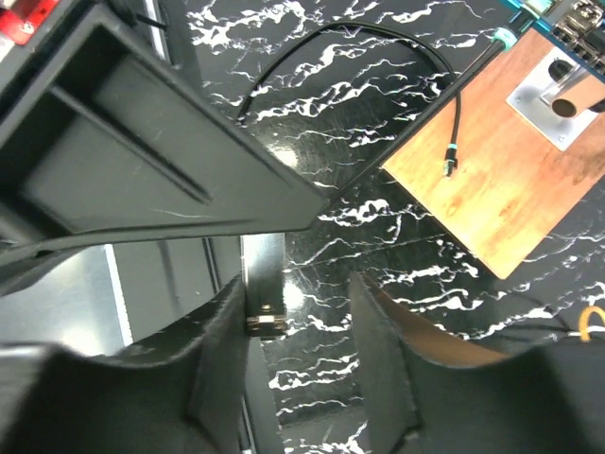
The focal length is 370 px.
[request] Is the surface at (397, 22) further back in the scene than the surface at (80, 208)? Answer yes or no.
[reply] Yes.
[request] Is the surface at (53, 220) further back in the scene than the surface at (351, 165)? Answer yes or no.
[reply] No.
[request] Is the surface at (68, 99) further back in the scene than the surface at (563, 241)? Answer yes or no.
[reply] No.
[request] Would the surface at (177, 347) be more than 9.6 cm from the camera in this shot? Answer yes or no.
[reply] No.
